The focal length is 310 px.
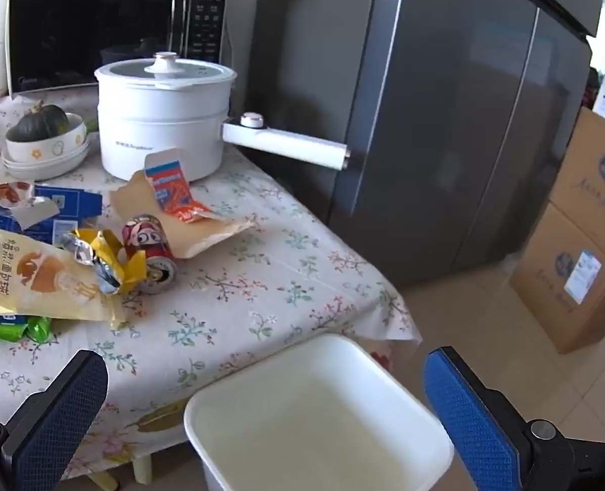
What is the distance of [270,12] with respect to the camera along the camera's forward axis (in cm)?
80.0

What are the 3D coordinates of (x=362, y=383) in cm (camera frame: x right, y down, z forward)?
(8.0, 17.9, 43.2)

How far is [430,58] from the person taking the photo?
0.55 meters

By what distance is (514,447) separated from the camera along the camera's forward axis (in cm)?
6.0

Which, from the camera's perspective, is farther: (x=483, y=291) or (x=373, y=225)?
(x=483, y=291)

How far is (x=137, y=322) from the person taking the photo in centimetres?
32.8

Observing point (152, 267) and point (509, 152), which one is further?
point (509, 152)

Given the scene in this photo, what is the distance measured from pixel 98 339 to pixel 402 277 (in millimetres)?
777

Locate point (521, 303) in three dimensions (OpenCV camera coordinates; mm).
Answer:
(763, 204, 1045)

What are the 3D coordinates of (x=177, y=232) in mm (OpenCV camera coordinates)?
(-165, -17, 449)

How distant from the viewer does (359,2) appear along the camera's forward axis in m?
0.54

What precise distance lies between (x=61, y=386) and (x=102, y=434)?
28.4cm

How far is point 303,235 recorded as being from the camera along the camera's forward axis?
1.686 feet

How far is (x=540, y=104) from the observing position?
0.81 m

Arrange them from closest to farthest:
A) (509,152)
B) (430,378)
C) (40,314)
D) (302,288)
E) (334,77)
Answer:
(430,378) < (40,314) < (302,288) < (334,77) < (509,152)

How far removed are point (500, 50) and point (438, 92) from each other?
0.23m

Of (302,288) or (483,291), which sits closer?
(302,288)

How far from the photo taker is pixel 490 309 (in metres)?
1.06

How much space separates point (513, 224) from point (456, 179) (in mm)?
520

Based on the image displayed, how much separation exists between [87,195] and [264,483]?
45.5 centimetres

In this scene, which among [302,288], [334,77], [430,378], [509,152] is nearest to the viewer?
[430,378]

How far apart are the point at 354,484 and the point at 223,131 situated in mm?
591

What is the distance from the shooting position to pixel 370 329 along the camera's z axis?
45.6cm
